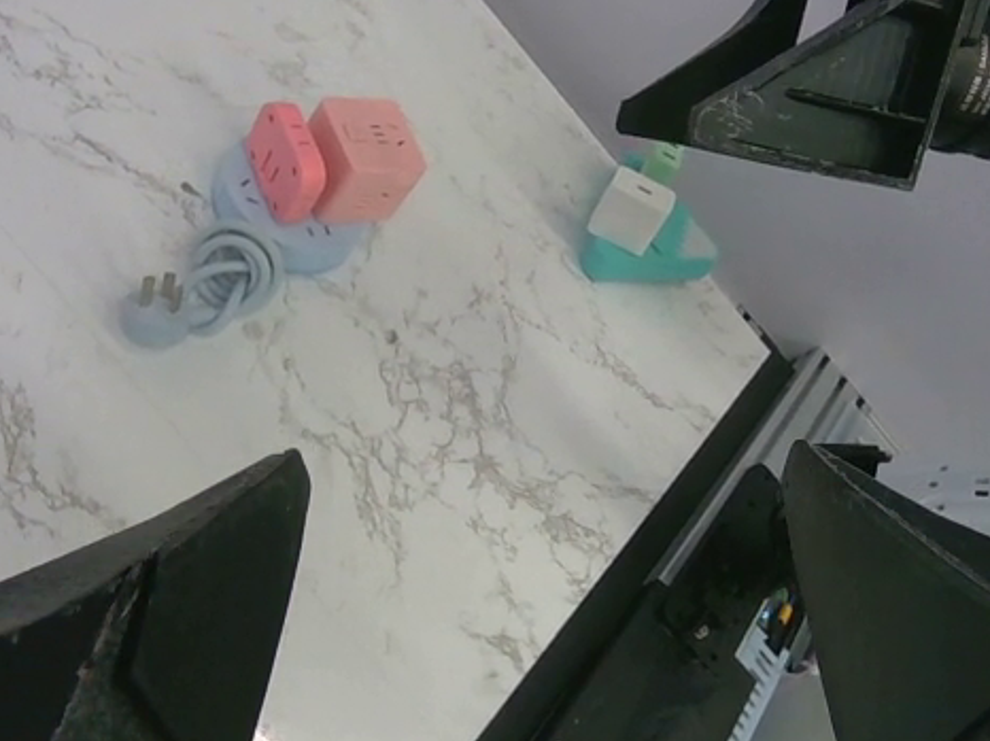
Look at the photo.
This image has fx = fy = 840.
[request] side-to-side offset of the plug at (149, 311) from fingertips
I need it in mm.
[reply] Left by 226 mm.
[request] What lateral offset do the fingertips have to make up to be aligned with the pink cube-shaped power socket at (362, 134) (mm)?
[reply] Left by 119 mm.
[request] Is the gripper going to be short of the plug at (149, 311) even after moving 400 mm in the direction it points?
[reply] No.
